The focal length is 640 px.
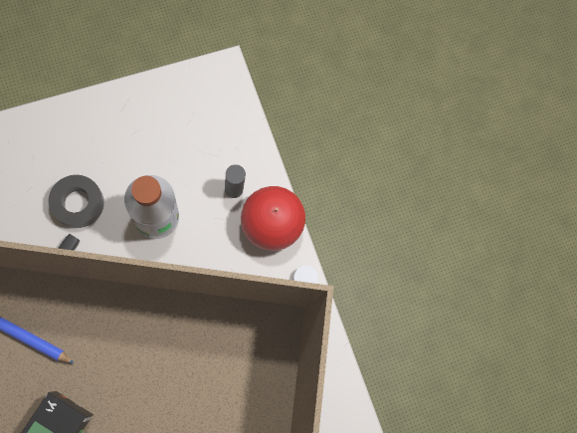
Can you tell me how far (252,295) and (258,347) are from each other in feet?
0.253

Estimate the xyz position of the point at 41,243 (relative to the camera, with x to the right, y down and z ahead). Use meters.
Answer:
(-0.299, 0.032, 0.766)

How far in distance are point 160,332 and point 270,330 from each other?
130 mm

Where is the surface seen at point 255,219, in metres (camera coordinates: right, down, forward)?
(-0.039, 0.003, 0.735)

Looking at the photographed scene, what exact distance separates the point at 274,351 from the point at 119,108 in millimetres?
365

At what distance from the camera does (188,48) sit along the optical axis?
61.10 inches

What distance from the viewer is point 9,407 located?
0.717m

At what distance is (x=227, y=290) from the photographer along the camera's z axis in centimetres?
70.9

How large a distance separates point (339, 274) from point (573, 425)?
62.4 cm

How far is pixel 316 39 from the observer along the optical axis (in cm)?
159.6

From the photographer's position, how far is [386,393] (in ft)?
4.633

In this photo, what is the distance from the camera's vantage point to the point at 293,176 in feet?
4.939

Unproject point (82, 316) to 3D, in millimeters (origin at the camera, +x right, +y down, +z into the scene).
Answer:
(-244, 117, 749)

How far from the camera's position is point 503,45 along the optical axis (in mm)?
1652

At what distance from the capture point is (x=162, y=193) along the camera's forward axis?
0.687 meters

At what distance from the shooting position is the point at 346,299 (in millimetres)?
1451
